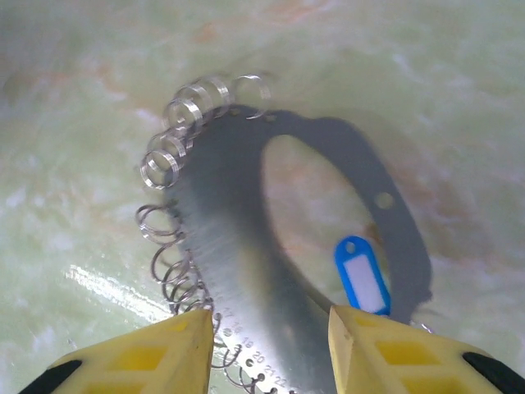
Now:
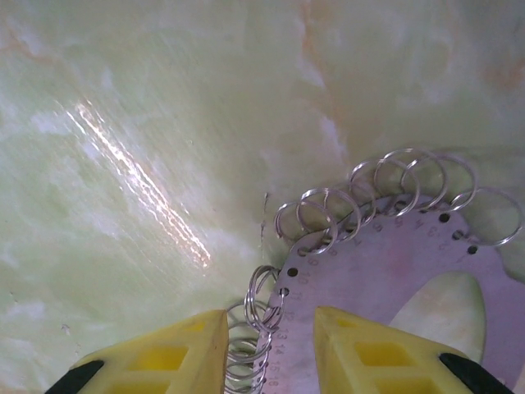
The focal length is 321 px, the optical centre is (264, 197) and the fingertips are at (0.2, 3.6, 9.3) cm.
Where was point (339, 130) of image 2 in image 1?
[148, 110]
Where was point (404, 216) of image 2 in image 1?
[210, 127]
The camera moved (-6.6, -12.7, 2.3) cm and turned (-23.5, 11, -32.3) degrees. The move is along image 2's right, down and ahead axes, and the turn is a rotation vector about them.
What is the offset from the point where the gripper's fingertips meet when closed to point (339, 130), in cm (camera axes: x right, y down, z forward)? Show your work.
Match in image 1: (148, 110)
Lens distortion: small
With the camera's turn undone = (148, 110) rotated by (23.5, -11, 32.3) degrees = (167, -168)
Shift in y = -168 - 130 = -298 px
Pixels from centre = -168 - 197 = -365 px
Depth = (focal length * move down - pixels from centre * move ahead) / shift = (321 * (-12.7) - (-365) * 2.3) / (-298) = (-4076.7 - (-839.5)) / (-298) = -3237.2 / (-298) = 10.9 cm
Right of the camera = (x - centre x) * depth / focal length = (339 - 264) * 10.9 / 321 = 2.5 cm
Down from the camera = (y - centre y) * depth / focal length = (130 - 197) * 10.9 / 321 = -2.3 cm
Offset = (right, down, depth) - fingertips = (2.5, -2.3, 10.9) - (0.2, 3.6, 9.3) = (2.3, -5.9, 1.6) cm
Would closing now pinch that exact spot? no
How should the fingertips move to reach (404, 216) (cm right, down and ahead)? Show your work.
Match in image 1: (210, 127)
Lens distortion: small
With the camera's turn undone = (210, 127) rotated by (23.5, -11, 32.3) degrees = (230, -80)
Shift in y = -80 - 216 = -296 px
Pixels from centre = -80 - 197 = -277 px
Depth = (focal length * move down - pixels from centre * move ahead) / shift = (321 * (-12.7) - (-277) * 2.3) / (-296) = (-4076.7 - (-637.1)) / (-296) = -3439.6 / (-296) = 11.6 cm
Right of the camera = (x - centre x) * depth / focal length = (404 - 264) * 11.6 / 321 = 5.1 cm
Down from the camera = (y - centre y) * depth / focal length = (216 - 197) * 11.6 / 321 = 0.7 cm
Offset = (right, down, depth) - fingertips = (5.1, 0.7, 11.6) - (0.2, 3.6, 9.3) = (4.9, -2.9, 2.3) cm
Would closing now pinch that exact spot? no
